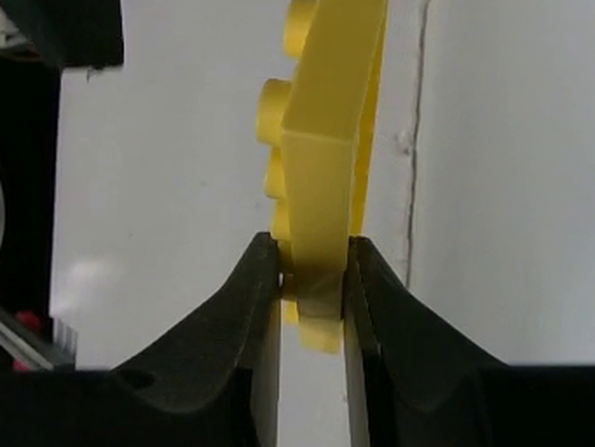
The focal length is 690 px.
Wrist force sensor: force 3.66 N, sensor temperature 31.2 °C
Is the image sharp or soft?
Soft and slightly blurry
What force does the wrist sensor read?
3.66 N
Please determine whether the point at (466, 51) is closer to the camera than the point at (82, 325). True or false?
true
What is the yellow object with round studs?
A toy building brick
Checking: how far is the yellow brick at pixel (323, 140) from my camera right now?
approx. 8.5 cm
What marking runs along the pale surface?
A thin, uneven dark line, like a seam or crack, runs along it.
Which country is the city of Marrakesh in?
Morocco
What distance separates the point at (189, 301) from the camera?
approx. 61.1 cm
